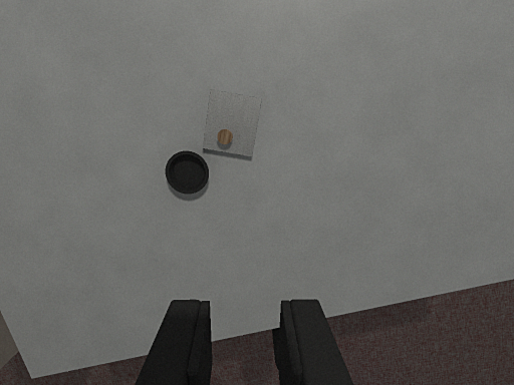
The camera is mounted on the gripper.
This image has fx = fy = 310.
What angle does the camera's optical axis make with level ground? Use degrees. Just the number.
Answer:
77
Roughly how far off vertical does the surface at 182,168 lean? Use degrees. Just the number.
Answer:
90
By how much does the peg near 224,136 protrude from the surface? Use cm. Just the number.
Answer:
1.2
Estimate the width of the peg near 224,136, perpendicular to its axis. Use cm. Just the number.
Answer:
1.9
